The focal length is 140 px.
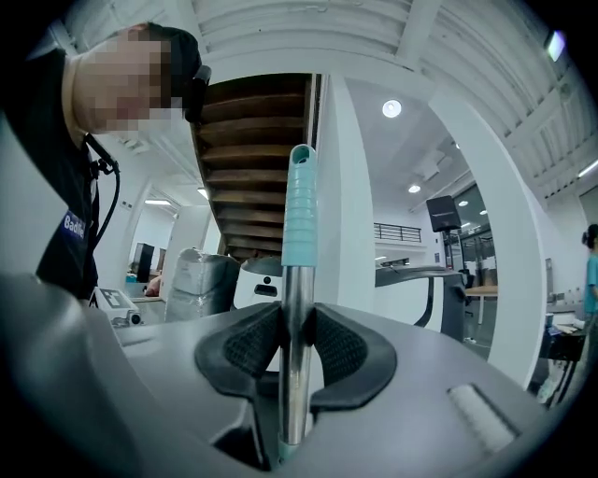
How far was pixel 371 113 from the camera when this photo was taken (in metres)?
3.042

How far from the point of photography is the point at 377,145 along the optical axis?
4.078m

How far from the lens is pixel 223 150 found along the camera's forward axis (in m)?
1.322

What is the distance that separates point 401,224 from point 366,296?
25.720 ft

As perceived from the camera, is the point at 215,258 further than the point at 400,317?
Yes

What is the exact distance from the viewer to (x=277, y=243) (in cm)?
222.6

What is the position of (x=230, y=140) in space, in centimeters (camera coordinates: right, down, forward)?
(-73.0, -100.1, 126.3)

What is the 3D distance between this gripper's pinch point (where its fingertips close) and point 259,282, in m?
0.948

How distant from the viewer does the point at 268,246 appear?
7.250 ft

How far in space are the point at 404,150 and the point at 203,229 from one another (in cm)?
644.9

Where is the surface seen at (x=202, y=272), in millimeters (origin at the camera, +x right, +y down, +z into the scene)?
(-907, 361, 1157)

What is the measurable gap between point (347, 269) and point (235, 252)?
2.345 meters

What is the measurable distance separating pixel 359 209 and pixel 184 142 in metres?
2.403

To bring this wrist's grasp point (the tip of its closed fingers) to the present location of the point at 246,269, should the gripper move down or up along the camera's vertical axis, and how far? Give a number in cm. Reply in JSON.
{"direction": "down", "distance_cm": 22.1}

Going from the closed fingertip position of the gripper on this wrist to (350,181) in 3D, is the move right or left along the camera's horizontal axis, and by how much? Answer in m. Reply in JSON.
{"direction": "right", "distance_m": 0.165}

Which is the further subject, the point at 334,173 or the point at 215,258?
the point at 215,258

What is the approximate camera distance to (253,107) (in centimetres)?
103.2

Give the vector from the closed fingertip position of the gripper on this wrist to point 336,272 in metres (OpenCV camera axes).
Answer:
(0.105, 0.045, 0.241)

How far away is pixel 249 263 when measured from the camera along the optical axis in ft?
3.512

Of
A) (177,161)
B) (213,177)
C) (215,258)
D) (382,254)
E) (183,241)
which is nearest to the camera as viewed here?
(215,258)

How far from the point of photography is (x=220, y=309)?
3.872 feet

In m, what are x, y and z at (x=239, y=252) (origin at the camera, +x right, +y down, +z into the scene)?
(-1.016, 0.322, 2.319)

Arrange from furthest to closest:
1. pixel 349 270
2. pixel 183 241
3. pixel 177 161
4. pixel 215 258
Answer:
1. pixel 183 241
2. pixel 177 161
3. pixel 215 258
4. pixel 349 270

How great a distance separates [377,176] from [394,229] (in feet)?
9.032

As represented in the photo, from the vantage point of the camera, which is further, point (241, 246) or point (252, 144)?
point (241, 246)

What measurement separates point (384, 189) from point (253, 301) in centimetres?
734.4

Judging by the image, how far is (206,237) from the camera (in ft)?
7.555
